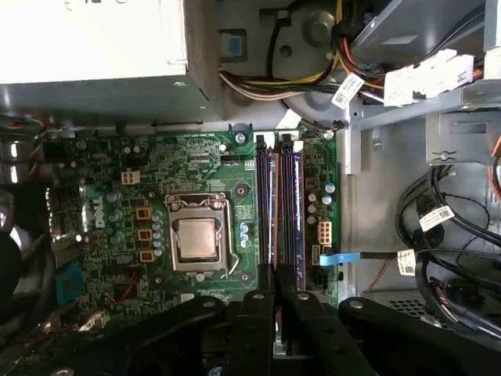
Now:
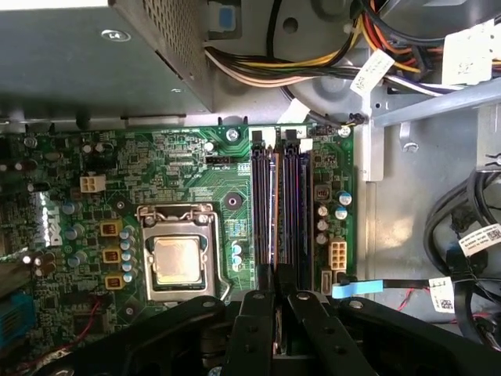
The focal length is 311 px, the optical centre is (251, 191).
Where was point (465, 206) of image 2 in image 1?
[426, 193]
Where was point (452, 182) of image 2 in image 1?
[418, 175]
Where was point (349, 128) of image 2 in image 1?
[332, 132]
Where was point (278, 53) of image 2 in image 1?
[276, 73]
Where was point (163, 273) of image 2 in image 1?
[186, 249]
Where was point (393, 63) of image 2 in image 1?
[363, 82]
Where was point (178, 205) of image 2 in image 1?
[197, 194]
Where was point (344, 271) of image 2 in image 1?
[329, 245]
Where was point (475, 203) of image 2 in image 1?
[432, 190]
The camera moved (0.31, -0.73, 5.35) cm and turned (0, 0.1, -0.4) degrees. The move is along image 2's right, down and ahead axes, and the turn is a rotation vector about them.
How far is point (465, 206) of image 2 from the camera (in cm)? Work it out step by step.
Same point in image 1: (426, 193)
Lens distortion: small
With the camera's turn undone = (426, 193) rotated by (0, -0.1, 0.4) degrees = (425, 194)
Shift in x = 425 - 465 = -40 px
Pixels from centre = 425 - 251 = 174 px
Depth = (focal length * move right - pixels from centre * move ahead) / shift = (311 * 0.31 - 174 * 5.35) / (-40) = (96.41 - 930.9) / (-40) = -834.49 / (-40) = 20.9 cm
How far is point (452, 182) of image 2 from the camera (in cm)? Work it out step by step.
Same point in image 1: (418, 175)
Lens distortion: small
With the camera's turn undone = (418, 175) rotated by (0, -0.1, 0.4) degrees = (417, 176)
Shift in x = 417 - 452 = -35 px
Pixels from centre = 417 - 251 = 166 px
Depth = (focal length * move right - pixels from centre * move ahead) / shift = (311 * 0.31 - 166 * 5.35) / (-35) = (96.41 - 888.1) / (-35) = -791.69 / (-35) = 22.6 cm
